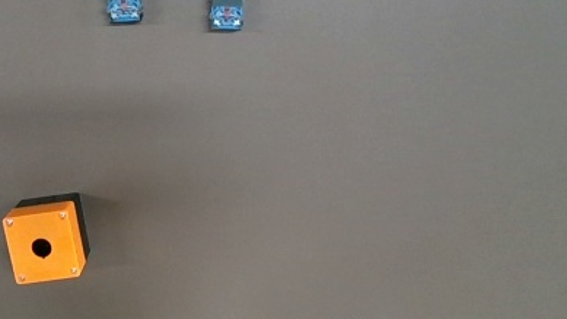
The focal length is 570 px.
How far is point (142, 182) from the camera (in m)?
0.662
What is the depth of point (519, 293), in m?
0.693
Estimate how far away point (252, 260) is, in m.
0.683
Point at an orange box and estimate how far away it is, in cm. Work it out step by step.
Location: (45, 230)
Edge pixels: (7, 244), (85, 233)
Size in pixels = √((85 - 7)² + (244 - 233)²) = 79 px
True size ≈ 8.4 cm
Distance from the camera = focal length × true size / size in pixels = 570 × 8.4 / 79 = 60.6 cm
